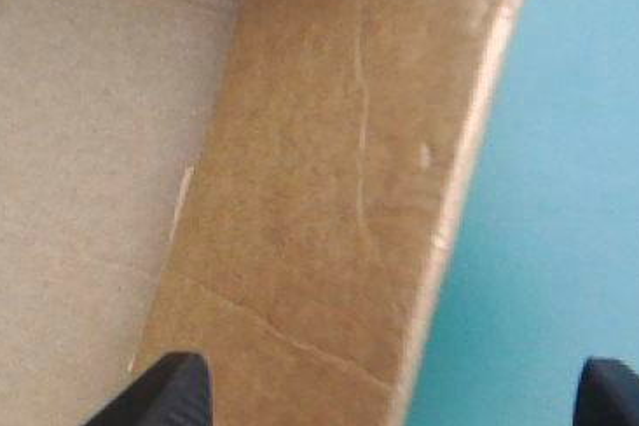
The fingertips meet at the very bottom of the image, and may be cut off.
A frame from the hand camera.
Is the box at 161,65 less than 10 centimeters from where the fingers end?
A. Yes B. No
B

